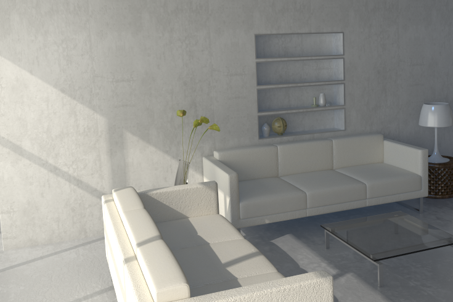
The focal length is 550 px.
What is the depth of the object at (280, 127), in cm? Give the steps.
Edge pixels: (279, 117), (279, 135)
Real size ≈ 17.9 cm
Apparent size = 135 − 117 = 18 px
Depth = focal length × real size / apparent size = 550 × 17.9 / 18 = 546.9 cm
